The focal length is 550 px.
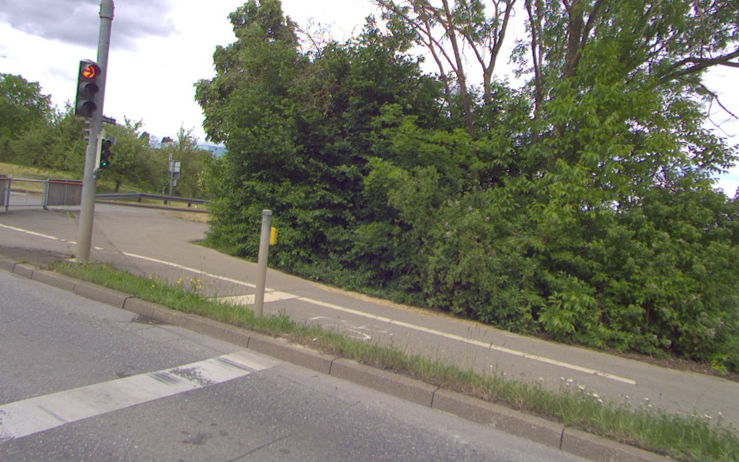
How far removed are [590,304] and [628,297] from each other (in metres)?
0.70

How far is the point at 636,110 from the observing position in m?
9.87

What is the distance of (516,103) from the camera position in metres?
10.7

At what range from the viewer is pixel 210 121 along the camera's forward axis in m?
23.6

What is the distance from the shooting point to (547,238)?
9.89 metres

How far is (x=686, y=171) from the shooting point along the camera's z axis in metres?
9.22

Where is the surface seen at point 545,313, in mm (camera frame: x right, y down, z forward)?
(3043, 1366, 9607)

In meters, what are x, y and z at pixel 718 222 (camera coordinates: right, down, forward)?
(5.87, -0.14, 9.35)

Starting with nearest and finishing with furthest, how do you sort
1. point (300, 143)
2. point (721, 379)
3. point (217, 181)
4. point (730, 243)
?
point (721, 379) → point (730, 243) → point (300, 143) → point (217, 181)

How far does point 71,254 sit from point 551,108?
1010cm

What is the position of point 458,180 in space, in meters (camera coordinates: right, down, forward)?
(2.02, -1.10, 12.34)

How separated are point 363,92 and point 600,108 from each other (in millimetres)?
4888

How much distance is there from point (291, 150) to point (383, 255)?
297 cm

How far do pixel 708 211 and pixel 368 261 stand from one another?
623cm

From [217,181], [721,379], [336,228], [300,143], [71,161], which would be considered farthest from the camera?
[71,161]

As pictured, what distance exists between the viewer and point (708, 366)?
8.88m

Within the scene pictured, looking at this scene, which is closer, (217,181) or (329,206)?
(329,206)

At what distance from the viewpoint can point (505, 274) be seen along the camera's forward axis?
32.0ft

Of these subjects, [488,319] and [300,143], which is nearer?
[488,319]

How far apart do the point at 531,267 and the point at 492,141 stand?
3847mm

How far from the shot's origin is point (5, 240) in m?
10.8

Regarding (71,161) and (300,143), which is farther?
(71,161)

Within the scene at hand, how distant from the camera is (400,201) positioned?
30.8 ft
